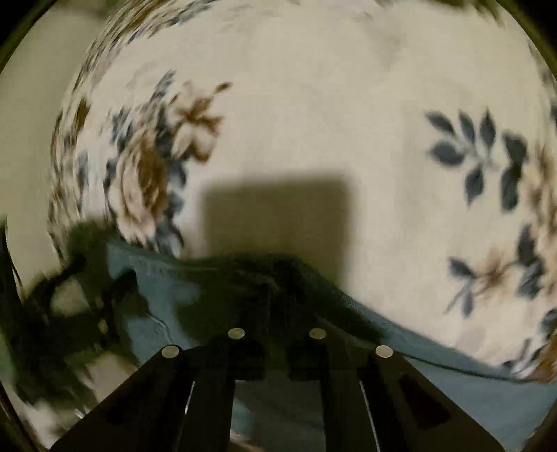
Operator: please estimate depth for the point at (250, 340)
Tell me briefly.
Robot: About 2.9 inches from the camera.
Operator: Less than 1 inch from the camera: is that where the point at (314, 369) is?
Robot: No
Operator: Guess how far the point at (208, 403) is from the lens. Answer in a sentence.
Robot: It's roughly 1.8 inches from the lens.
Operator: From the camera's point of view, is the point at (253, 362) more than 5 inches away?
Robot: No
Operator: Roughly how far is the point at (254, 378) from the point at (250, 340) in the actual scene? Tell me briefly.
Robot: Close to 0.6 inches.
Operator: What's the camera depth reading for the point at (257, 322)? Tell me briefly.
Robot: Depth: 3.3 inches.
